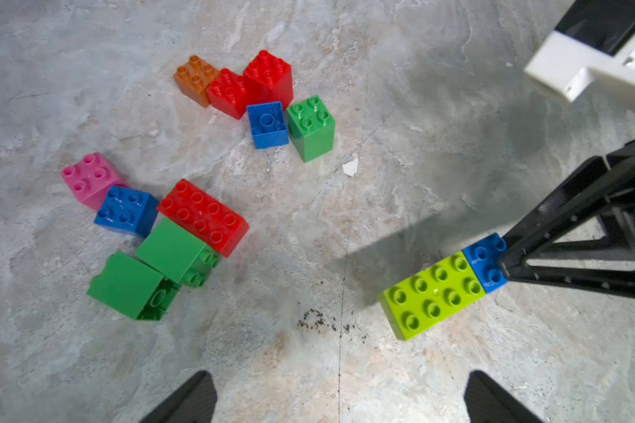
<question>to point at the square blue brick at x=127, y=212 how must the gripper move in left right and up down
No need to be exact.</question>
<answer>16 centimetres to the left / 1 centimetre up</answer>
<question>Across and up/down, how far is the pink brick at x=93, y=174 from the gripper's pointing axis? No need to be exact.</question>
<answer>20 centimetres to the left; 3 centimetres up</answer>
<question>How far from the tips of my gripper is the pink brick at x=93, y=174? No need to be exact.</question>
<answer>25 centimetres</answer>
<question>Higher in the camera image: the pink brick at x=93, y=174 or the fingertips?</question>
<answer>the pink brick at x=93, y=174</answer>
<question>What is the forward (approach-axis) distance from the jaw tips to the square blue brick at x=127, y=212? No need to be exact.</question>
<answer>13 centimetres</answer>
